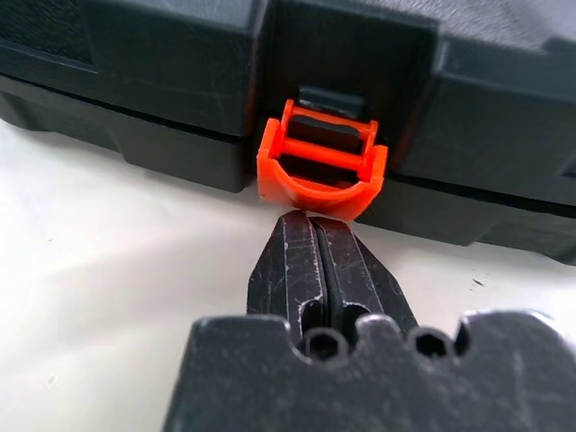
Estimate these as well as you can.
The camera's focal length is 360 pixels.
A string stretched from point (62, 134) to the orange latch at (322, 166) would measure ninety-eight millimetres.
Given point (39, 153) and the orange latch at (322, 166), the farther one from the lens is point (39, 153).
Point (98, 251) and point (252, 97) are sixty-four millimetres apart.
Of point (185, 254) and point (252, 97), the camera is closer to point (252, 97).
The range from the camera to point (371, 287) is sixty-four millimetres.
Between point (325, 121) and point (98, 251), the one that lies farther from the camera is point (98, 251).
